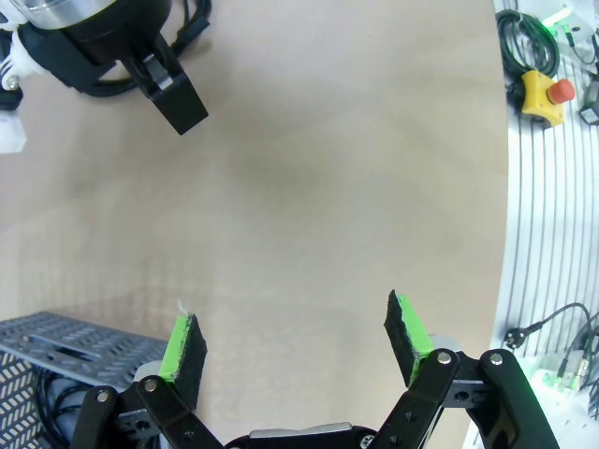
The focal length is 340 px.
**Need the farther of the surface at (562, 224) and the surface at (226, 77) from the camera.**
surface at (562, 224)

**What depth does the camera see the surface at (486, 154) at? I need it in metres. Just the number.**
0.320

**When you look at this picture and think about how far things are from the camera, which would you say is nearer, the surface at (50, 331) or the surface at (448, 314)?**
surface at (50, 331)

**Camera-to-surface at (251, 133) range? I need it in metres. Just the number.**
0.305

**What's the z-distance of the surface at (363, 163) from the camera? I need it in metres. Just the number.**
0.312

